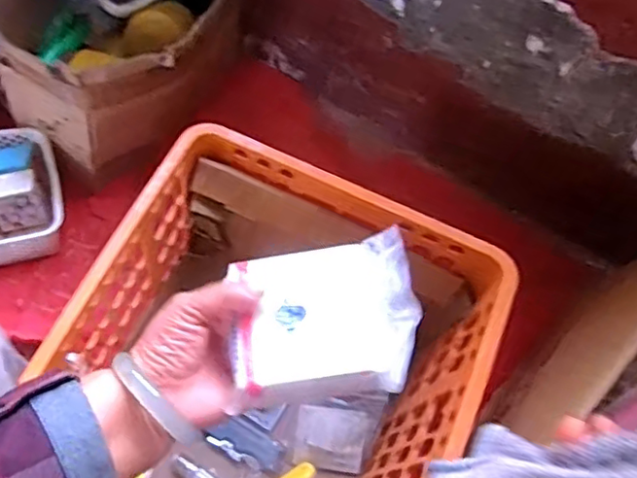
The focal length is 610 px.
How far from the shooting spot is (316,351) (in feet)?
1.211

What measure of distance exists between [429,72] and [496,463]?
74.6 cm

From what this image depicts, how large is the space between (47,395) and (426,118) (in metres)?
0.826

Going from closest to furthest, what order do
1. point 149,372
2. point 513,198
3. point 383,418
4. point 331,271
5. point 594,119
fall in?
1. point 149,372
2. point 331,271
3. point 383,418
4. point 594,119
5. point 513,198

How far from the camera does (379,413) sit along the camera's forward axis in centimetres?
80.7

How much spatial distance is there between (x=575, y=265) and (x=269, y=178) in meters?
0.517

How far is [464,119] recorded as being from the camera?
1.013 meters

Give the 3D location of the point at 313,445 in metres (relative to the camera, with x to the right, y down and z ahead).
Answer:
(-0.008, 0.272, 0.791)

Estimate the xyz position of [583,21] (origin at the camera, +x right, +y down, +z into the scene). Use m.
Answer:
(0.301, -0.252, 0.815)

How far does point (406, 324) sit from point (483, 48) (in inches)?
24.69

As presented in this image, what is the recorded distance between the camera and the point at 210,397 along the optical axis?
0.368 m

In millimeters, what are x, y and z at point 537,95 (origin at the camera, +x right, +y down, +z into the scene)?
(288, -192, 926)

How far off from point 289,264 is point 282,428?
0.487 meters

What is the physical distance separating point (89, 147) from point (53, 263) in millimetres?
192

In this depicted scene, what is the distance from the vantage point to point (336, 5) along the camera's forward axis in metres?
0.962

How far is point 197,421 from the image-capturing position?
1.185 ft

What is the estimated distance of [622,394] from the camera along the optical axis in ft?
2.304

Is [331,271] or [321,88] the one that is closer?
[331,271]

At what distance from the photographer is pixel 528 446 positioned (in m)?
0.357

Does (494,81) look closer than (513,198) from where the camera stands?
Yes

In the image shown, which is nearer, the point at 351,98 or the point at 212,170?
the point at 212,170

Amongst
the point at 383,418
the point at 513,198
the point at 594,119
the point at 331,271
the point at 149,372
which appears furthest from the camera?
the point at 513,198

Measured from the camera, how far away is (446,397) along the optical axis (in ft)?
2.144
